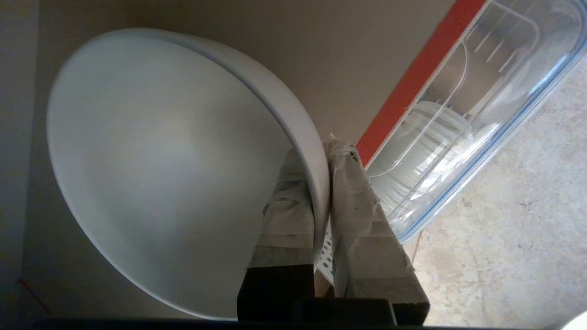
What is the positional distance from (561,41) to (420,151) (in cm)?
14.8

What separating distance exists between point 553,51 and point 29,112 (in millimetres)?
467

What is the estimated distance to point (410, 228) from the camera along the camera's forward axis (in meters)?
0.337

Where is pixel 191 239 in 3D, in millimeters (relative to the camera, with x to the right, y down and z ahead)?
(-53, 37, 150)

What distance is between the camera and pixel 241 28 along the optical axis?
16.2cm

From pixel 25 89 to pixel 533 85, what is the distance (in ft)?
1.470

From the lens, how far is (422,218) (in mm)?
329

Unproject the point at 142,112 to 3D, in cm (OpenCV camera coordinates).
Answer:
(-7.3, -2.6, 14.1)

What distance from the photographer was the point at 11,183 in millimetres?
292

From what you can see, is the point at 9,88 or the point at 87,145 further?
the point at 9,88

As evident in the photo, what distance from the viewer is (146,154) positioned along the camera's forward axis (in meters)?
0.150

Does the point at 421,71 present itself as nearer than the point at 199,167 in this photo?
Yes

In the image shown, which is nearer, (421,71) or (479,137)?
(421,71)

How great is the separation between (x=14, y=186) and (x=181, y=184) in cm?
26.6

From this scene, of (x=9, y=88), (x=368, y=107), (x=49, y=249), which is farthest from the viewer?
(x=49, y=249)

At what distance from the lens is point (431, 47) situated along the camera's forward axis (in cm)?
11.6

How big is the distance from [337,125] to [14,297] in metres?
0.501

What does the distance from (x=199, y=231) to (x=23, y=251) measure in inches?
13.84

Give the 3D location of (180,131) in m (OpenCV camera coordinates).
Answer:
(-0.059, -0.018, 0.150)

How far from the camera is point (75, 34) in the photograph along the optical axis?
224 millimetres

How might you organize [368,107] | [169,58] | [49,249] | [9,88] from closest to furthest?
[169,58], [368,107], [9,88], [49,249]

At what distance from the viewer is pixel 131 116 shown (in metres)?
0.140

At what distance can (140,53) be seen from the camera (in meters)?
0.114
